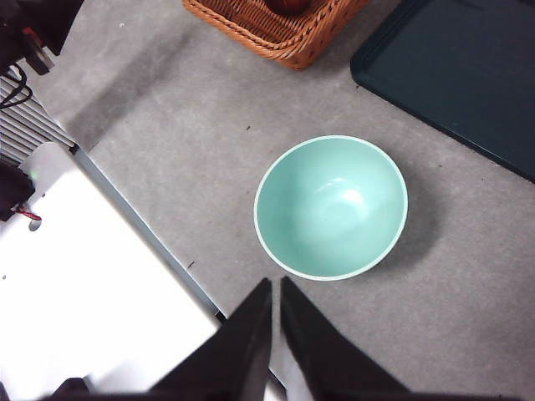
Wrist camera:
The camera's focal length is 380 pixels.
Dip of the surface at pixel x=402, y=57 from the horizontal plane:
1°
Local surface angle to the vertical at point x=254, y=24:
89°
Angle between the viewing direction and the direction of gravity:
29°
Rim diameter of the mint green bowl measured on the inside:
5 in
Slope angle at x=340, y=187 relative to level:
19°
